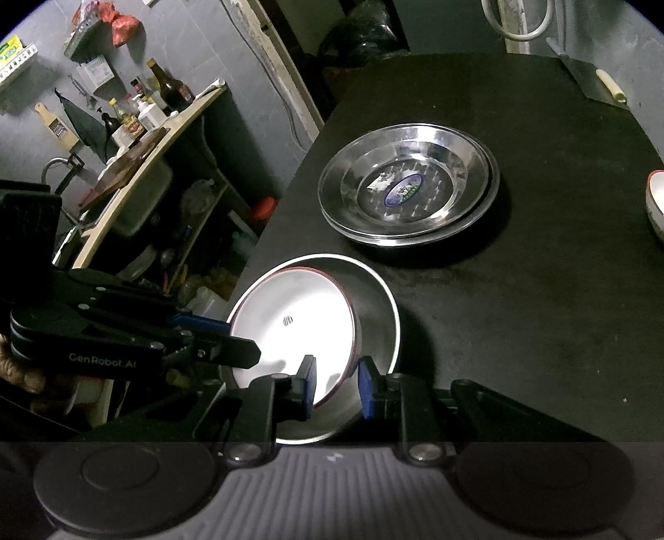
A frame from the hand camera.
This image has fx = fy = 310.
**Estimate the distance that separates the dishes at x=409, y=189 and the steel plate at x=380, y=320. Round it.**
6 inches

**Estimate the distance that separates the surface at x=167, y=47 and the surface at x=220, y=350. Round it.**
48 inches

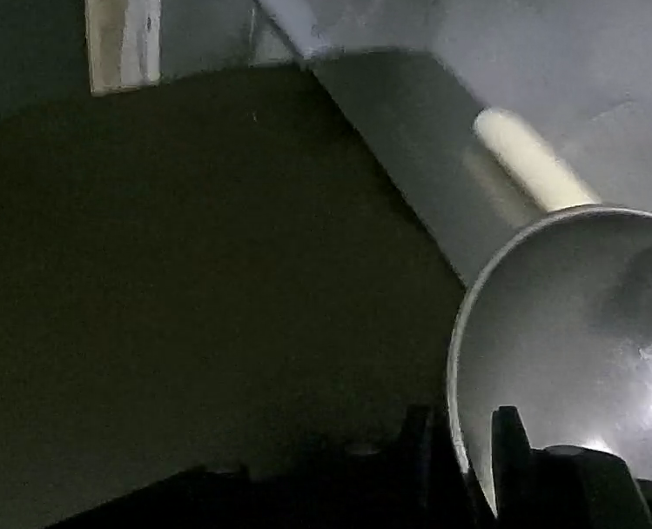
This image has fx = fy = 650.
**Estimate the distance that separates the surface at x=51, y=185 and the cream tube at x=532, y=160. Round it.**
8 inches

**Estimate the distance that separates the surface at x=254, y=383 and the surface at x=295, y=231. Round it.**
3 inches

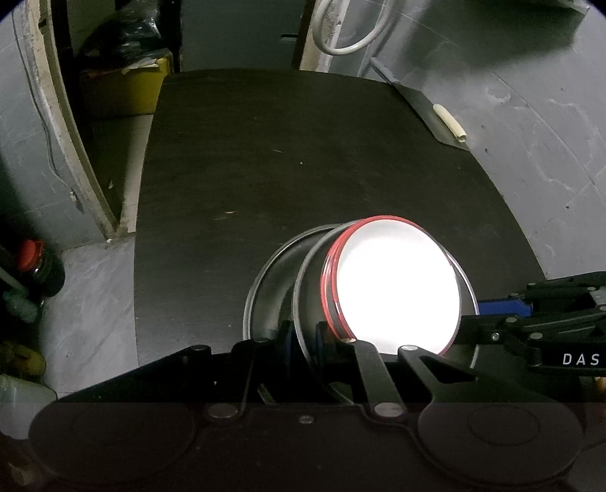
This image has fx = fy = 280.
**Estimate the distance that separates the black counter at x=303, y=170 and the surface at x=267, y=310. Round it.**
7 inches

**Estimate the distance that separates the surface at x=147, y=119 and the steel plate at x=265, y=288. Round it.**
65 inches

